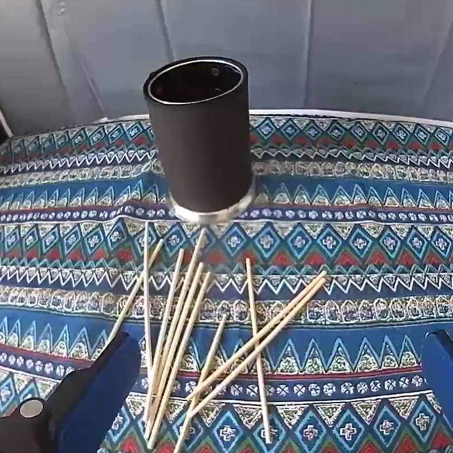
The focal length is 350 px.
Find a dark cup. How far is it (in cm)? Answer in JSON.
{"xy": [215, 168], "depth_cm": 36.6}
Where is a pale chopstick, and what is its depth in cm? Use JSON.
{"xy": [259, 362], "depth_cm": 32.1}
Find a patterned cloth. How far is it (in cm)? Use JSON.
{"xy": [429, 229], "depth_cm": 42.4}
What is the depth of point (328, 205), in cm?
44.3
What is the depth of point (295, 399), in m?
0.30
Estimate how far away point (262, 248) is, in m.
0.40
